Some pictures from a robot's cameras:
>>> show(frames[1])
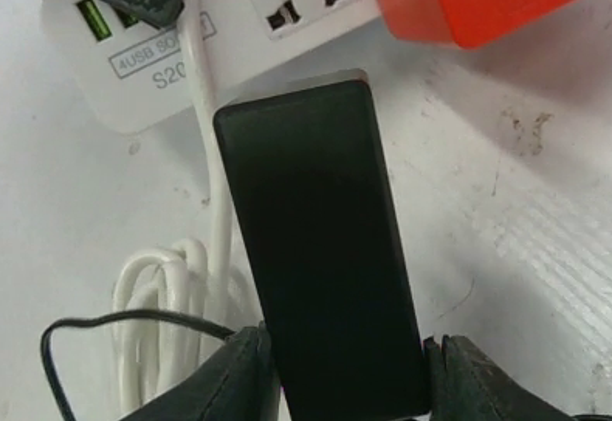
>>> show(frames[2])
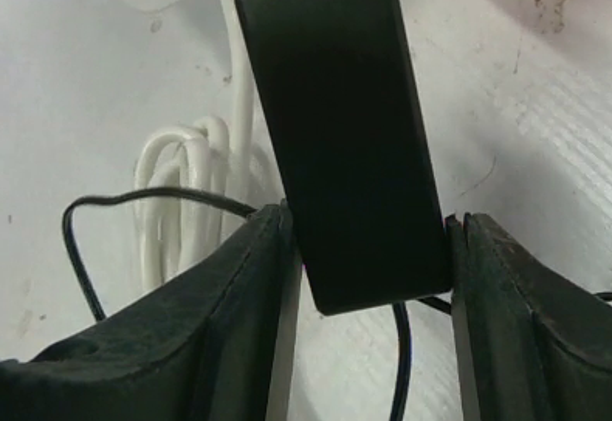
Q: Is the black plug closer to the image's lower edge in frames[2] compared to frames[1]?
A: no
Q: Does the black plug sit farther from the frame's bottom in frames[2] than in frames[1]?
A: yes
